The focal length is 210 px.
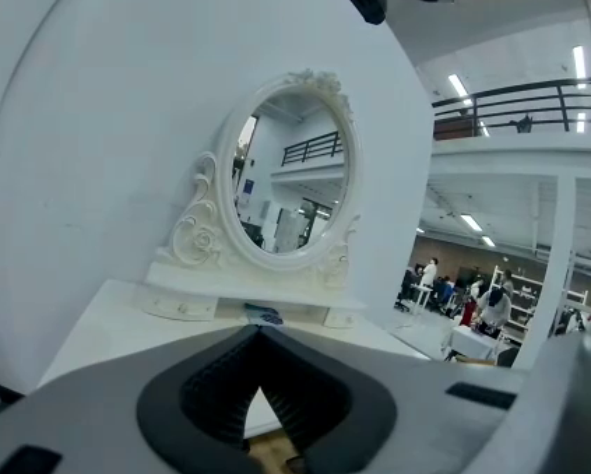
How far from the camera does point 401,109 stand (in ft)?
3.16

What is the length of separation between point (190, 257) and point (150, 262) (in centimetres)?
13.0

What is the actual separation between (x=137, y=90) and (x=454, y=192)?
491.2cm

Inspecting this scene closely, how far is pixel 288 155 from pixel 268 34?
445 mm

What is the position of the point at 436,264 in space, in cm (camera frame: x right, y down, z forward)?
(416.5, 84.5, 582.3)

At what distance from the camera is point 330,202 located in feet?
2.65

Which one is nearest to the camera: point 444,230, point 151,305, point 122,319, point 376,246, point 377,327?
point 122,319

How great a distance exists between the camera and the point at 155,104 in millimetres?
437

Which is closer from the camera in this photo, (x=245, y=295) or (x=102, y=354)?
(x=102, y=354)

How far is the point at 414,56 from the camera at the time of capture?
3490mm

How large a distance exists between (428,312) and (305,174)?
6447 mm

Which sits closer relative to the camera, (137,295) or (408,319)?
(137,295)

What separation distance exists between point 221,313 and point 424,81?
247.44 inches

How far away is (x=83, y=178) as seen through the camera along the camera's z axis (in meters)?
0.38

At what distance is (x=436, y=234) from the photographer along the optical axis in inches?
225.99

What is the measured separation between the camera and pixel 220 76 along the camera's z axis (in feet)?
1.66

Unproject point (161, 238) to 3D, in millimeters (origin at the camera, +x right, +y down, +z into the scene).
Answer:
(-378, 8, 525)

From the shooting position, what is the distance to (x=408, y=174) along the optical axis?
1.06m

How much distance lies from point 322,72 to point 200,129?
1.518ft

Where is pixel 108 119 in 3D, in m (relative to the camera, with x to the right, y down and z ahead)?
(-0.492, -0.317, 0.382)

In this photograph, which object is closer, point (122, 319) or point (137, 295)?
point (122, 319)

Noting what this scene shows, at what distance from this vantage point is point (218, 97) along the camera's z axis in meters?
0.52

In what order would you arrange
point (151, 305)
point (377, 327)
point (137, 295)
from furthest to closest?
1. point (377, 327)
2. point (137, 295)
3. point (151, 305)
